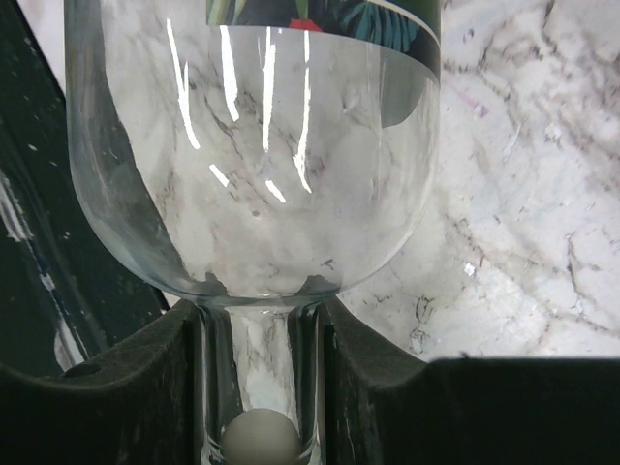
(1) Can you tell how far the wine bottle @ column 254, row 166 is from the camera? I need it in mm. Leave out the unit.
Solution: 88
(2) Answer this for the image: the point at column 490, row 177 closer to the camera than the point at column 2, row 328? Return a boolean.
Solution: true
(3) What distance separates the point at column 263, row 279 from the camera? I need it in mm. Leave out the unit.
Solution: 95
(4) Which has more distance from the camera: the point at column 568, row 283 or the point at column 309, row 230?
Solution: point at column 568, row 283
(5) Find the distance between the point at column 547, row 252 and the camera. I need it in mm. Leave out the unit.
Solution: 204
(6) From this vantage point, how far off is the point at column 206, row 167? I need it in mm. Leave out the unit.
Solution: 87
